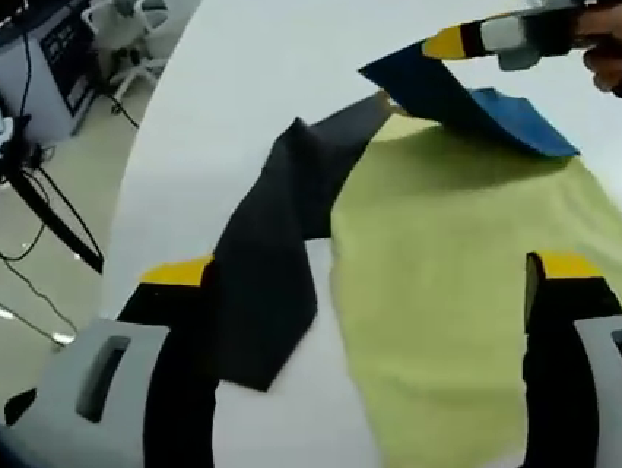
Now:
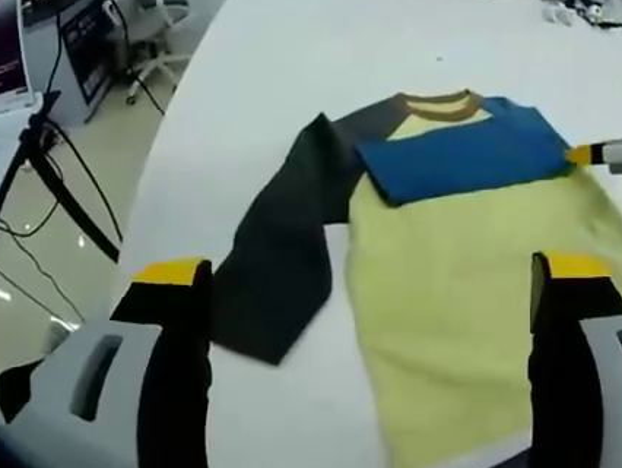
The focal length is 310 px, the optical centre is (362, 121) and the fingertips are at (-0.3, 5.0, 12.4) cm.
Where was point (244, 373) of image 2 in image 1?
[235, 399]
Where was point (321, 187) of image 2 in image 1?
[301, 199]
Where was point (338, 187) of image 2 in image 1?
[318, 198]
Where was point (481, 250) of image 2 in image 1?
[472, 255]
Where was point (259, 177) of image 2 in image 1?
[237, 191]
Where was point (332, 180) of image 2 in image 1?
[311, 190]
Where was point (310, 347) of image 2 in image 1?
[298, 370]
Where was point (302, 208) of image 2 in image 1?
[283, 221]
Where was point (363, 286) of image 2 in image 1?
[350, 303]
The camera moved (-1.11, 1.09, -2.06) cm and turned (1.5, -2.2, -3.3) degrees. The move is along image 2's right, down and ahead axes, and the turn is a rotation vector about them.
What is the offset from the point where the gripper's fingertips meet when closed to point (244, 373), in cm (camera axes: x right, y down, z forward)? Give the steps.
In image 1: (235, 399)
Lens distortion: too large to triangulate
Depth ≈ 16.4 cm
Right of the camera ≈ -8.9 cm
Down from the camera ≈ 19.1 cm
From the fingertips = (right, down, depth) − fingertips = (-8.9, 19.1, 16.4) − (-0.3, 5.0, 12.4) = (-8.6, 14.1, 4.0) cm
Between the fingers? no
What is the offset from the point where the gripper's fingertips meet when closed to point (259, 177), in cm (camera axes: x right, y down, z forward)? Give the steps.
In image 1: (237, 191)
Lens distortion: too large to triangulate
Depth ≈ 32.4 cm
Right of the camera ≈ -11.3 cm
Down from the camera ≈ 6.2 cm
From the fingertips = (right, down, depth) − fingertips = (-11.3, 6.2, 32.4) − (-0.3, 5.0, 12.4) = (-11.0, 1.2, 20.0) cm
Between the fingers? no
